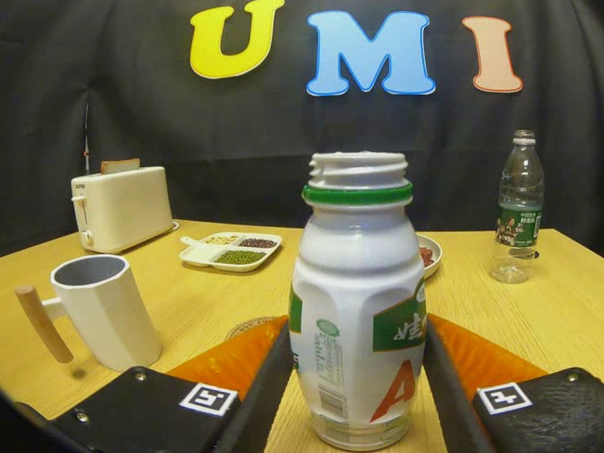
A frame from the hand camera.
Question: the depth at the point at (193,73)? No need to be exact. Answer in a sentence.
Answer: That's 84 cm.

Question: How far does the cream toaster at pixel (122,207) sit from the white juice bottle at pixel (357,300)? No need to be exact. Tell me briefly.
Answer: About 61 cm.

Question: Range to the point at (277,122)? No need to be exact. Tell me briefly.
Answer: Approximately 81 cm.

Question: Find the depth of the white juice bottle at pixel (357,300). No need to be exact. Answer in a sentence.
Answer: I'd estimate 10 cm.

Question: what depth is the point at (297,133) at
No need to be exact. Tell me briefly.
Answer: 80 cm, roughly.

